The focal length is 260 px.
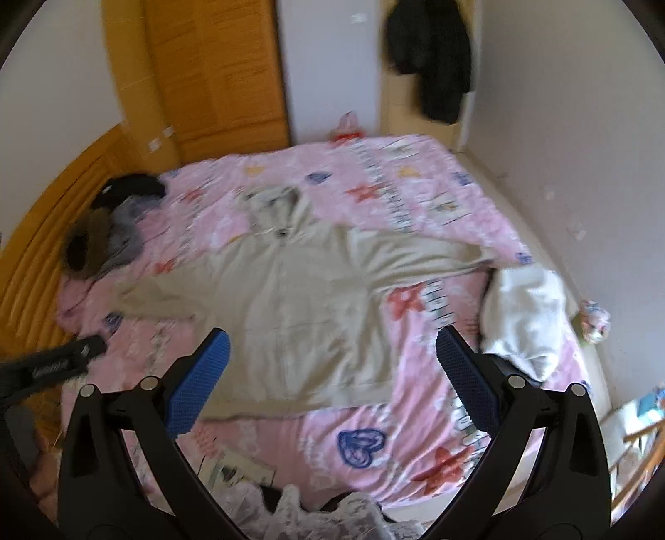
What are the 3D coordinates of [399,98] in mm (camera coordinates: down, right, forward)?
(-1552, 632, 2038)

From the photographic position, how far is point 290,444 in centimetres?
54.0

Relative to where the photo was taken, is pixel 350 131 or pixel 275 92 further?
pixel 350 131

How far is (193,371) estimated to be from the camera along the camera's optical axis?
7.9 centimetres

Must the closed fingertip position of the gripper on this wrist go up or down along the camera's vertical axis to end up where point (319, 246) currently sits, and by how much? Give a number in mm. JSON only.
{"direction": "up", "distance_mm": 89}

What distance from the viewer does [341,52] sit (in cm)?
167.1

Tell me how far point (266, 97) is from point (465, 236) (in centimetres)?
185.5

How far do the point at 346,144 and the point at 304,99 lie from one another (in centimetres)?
90.5

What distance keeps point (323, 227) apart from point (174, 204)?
3.002 ft

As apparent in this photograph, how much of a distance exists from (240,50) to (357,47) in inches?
38.93

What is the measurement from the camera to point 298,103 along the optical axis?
200.4 cm

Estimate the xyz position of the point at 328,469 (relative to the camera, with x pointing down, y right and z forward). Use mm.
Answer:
(542, -14, 494)

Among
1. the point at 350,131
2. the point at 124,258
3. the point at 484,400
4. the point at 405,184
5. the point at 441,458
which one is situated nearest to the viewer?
the point at 484,400

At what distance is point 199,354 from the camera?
0.089 meters

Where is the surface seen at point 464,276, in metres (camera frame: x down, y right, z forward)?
(0.057, 0.467, 0.825)

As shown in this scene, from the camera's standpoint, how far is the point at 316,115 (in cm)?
211.6

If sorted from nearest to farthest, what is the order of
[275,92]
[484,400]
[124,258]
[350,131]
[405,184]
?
1. [484,400]
2. [124,258]
3. [405,184]
4. [275,92]
5. [350,131]

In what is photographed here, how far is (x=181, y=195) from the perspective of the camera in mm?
1299

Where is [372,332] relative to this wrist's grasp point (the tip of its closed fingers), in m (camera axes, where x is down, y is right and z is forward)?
(0.179, 0.114, 0.603)

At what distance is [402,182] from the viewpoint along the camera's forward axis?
121.9cm

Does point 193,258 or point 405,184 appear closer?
point 193,258

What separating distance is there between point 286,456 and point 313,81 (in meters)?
2.492

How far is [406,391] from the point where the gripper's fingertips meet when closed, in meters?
0.606

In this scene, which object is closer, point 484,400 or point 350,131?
point 484,400

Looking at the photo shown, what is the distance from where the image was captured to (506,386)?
65 millimetres

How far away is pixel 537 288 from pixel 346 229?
0.745 meters

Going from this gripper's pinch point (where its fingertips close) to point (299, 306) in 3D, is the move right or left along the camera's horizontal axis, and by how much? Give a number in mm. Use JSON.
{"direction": "left", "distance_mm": 108}
